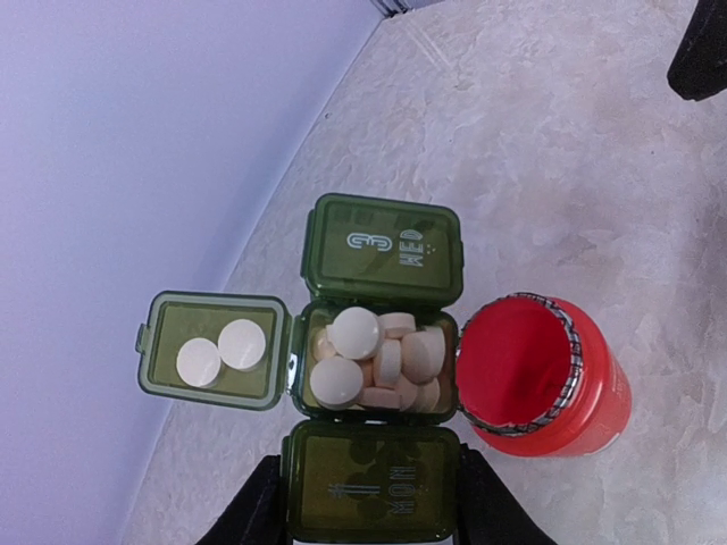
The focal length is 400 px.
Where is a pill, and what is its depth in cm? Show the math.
Location: (336, 377)
Endpoints: (310, 383), (362, 383)
Apparent span = 362 - 310 = 52 px
True span ≈ 1.2 cm
Distance from the camera = focal length × true span / apparent span = 400 × 1.2 / 52 = 9.2 cm
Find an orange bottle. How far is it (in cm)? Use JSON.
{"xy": [541, 380], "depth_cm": 9.9}
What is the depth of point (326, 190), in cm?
41.8
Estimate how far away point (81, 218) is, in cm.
39.1
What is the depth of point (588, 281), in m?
0.196
